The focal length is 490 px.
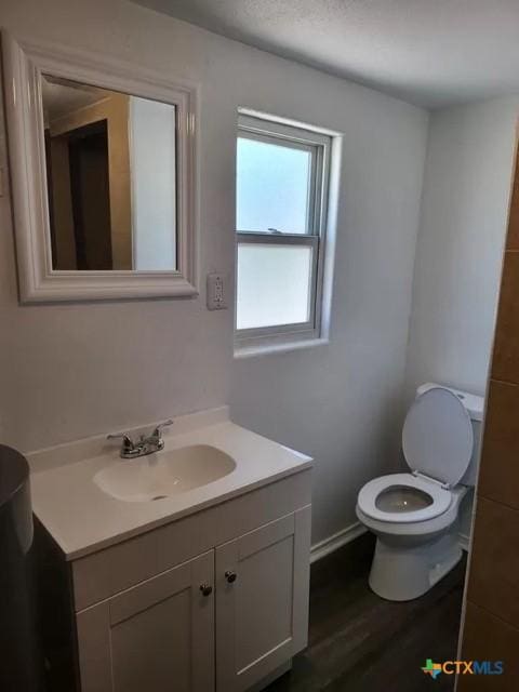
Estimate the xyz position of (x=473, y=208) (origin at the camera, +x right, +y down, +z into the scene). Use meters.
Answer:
(1.07, -0.69, 2.46)

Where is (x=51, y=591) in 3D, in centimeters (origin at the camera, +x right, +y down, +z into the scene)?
(-53, 62, 123)

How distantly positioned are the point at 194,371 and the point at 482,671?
4.11ft

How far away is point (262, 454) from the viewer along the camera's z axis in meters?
1.65

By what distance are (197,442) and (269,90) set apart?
136 centimetres

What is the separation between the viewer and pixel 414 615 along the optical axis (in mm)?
2111

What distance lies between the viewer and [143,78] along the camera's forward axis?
1.52 m

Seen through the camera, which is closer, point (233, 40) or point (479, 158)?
point (233, 40)

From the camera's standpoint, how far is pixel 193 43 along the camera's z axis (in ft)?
5.31

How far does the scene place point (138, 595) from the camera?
1258 mm

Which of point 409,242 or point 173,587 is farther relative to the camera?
point 409,242

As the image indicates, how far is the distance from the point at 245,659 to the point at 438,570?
121cm

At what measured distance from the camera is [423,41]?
5.57ft

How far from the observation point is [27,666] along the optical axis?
99 cm

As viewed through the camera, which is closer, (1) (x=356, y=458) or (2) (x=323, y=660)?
(2) (x=323, y=660)

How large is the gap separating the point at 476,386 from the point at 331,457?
33.0 inches

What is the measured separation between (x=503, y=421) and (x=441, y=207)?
1721 mm

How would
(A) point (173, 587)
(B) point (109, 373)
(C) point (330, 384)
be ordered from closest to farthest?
(A) point (173, 587) < (B) point (109, 373) < (C) point (330, 384)

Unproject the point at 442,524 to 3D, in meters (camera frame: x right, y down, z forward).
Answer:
(0.80, 0.78, 2.13)

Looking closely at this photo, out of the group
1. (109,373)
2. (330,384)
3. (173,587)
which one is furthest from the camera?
(330,384)

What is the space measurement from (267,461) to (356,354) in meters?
1.06

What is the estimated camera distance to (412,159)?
2.55 metres

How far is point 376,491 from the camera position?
2291mm
